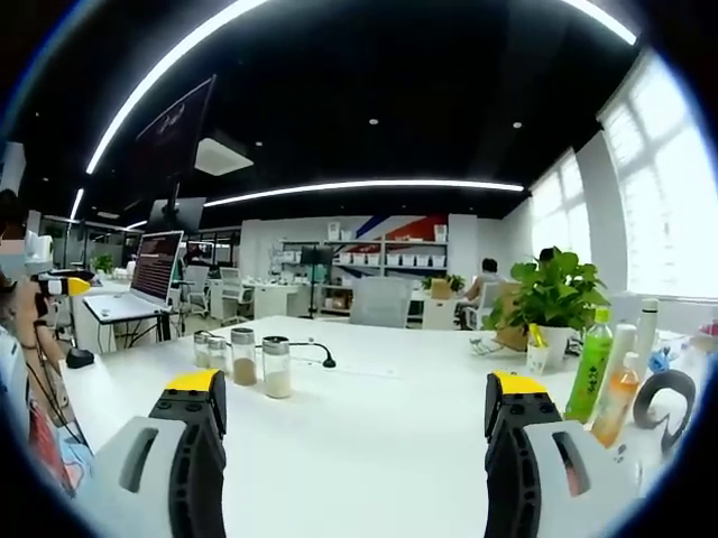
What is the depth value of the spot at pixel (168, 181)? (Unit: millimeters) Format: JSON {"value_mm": 506}
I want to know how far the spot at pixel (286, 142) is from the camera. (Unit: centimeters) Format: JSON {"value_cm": 273.0}
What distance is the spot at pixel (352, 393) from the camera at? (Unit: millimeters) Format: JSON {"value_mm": 460}
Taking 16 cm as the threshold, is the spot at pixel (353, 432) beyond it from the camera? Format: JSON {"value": true}
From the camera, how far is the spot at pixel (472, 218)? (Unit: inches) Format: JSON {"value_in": 181.1}
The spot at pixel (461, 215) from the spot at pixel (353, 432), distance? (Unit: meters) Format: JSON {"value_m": 5.118}
